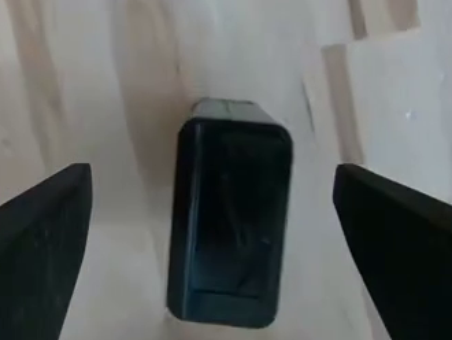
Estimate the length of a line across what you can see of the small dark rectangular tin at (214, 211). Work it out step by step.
Real span ≈ 3.1 cm
Edge pixels: (173, 208), (286, 218)
Span in the image = sqrt((286 - 173)^2 + (218 - 208)^2) = 113 px
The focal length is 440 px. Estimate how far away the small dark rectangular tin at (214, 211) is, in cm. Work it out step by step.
Depth = focal length * real span / span in the image = 440 * 3.1 / 113 = 12.1 cm
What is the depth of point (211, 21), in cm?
19.7
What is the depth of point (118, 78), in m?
0.202
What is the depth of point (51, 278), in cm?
8.0
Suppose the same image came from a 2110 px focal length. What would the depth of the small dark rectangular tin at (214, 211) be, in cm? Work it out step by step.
Depth = focal length * real span / span in the image = 2110 * 3.1 / 113 = 57.9 cm
